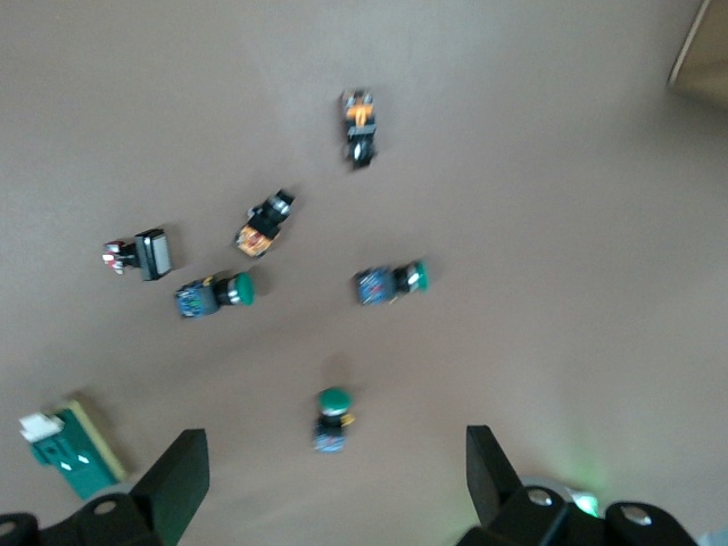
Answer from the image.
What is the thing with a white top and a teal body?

A small blocky toy figure

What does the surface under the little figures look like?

It is a plain, smooth-looking grey surface with no bold pattern.

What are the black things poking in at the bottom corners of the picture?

They look like the fingers of the gripper holding the camera.

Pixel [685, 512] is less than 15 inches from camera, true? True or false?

False.

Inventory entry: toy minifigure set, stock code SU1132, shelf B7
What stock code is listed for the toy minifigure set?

The stock code listed is SU1132.

